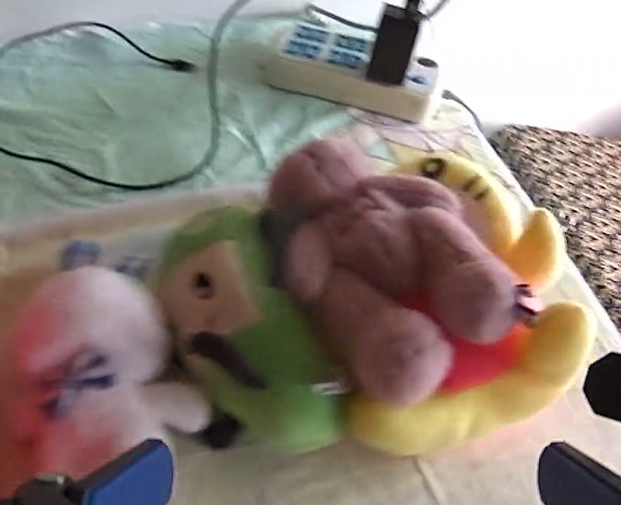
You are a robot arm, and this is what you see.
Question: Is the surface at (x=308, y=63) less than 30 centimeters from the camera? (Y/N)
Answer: N

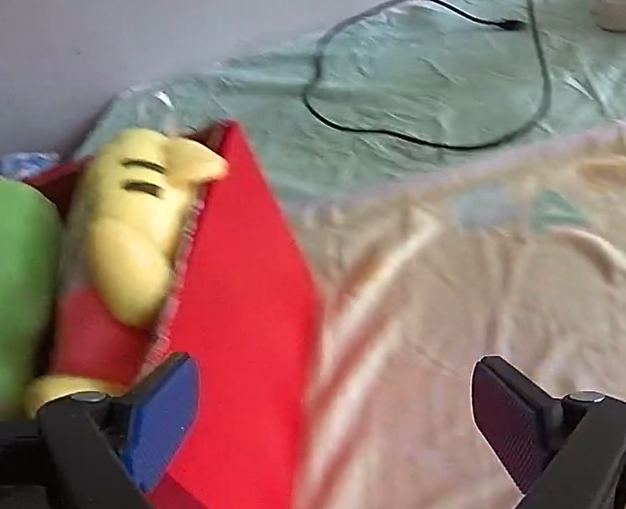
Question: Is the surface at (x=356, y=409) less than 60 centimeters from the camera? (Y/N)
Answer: Y

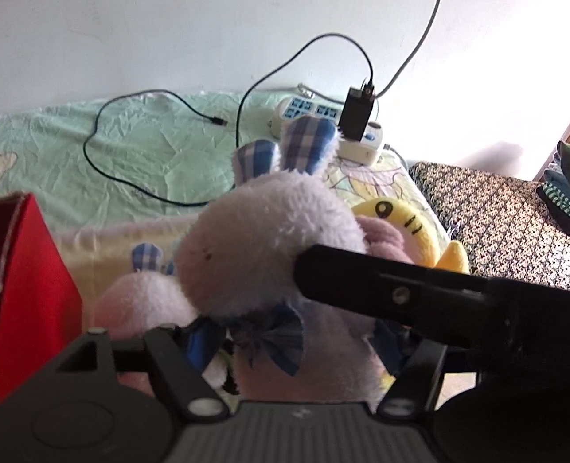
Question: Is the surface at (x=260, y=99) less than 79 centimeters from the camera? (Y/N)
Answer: Y

